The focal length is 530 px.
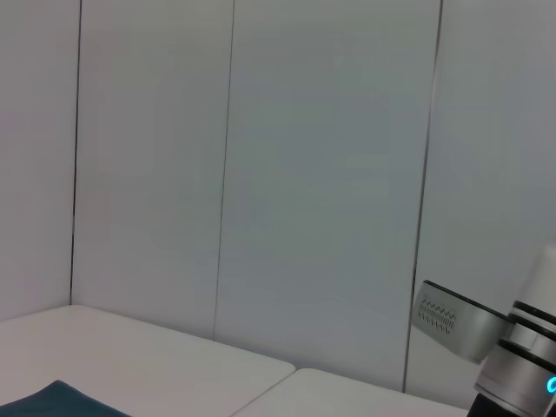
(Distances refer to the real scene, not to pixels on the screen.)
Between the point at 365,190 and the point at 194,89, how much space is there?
0.406 metres

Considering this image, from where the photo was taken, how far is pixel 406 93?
2.819 ft

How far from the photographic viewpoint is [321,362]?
0.957 metres

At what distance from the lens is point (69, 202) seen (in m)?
1.207

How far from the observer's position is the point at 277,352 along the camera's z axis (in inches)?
39.32

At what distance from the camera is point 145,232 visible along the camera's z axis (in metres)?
1.133

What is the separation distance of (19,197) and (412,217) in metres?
0.779

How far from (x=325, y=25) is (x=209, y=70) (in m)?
0.247

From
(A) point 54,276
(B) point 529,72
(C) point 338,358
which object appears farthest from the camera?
(A) point 54,276

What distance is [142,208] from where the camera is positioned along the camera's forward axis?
3.718ft

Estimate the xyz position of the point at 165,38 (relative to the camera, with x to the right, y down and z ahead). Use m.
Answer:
(-0.216, -0.351, 1.079)

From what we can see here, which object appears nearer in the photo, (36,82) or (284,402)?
(284,402)

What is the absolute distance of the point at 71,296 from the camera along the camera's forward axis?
1.241 metres

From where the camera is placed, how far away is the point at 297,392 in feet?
2.776

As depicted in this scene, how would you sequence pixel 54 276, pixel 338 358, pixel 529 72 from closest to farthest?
pixel 529 72 → pixel 338 358 → pixel 54 276

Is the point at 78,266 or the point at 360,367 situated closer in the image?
the point at 360,367

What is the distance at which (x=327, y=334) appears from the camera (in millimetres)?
948

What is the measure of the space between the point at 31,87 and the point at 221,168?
43.0 cm

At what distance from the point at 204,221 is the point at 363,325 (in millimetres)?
372

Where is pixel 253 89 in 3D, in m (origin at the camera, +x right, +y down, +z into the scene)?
(-0.036, -0.231, 0.992)

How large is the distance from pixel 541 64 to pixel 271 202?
0.487 meters

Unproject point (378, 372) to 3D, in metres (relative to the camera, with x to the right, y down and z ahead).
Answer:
(0.181, 0.274, 0.908)

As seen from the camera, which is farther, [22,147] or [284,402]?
[22,147]
